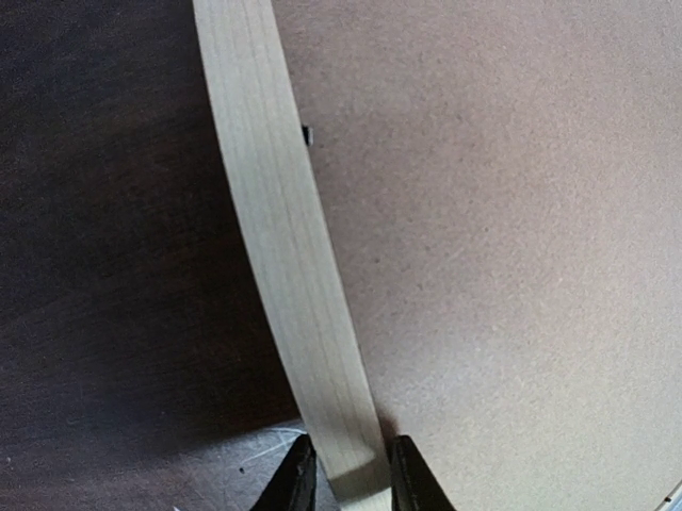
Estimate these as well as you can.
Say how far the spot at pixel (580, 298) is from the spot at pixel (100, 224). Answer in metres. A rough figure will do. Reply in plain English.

The actual distance between the spot at pixel (580, 298) and the spot at pixel (100, 224) is close to 0.17 m.

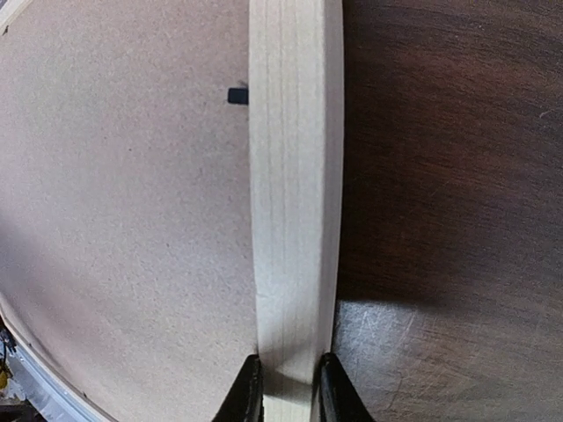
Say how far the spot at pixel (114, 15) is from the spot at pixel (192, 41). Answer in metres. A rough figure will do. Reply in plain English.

The actual distance between the spot at pixel (114, 15) and the spot at pixel (192, 41) is close to 0.06 m.

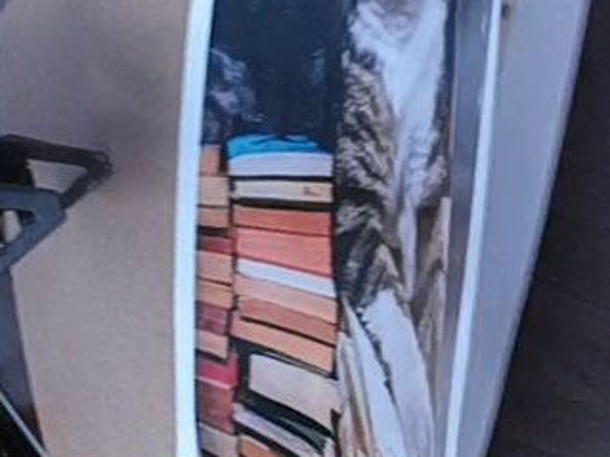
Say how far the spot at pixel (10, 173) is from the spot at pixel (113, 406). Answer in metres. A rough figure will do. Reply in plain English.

The actual distance between the spot at pixel (10, 173) and the spot at pixel (113, 406) is close to 0.16 m.

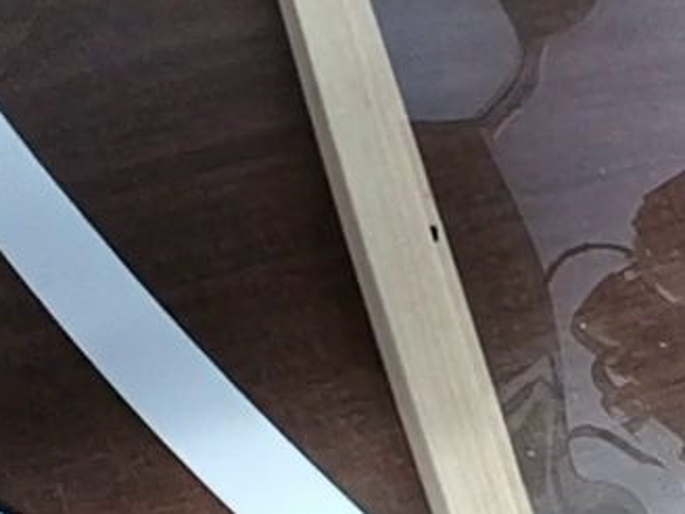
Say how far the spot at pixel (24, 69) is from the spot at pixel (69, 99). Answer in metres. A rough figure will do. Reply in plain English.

The actual distance between the spot at pixel (24, 69) and the spot at pixel (69, 99) is close to 0.02 m.

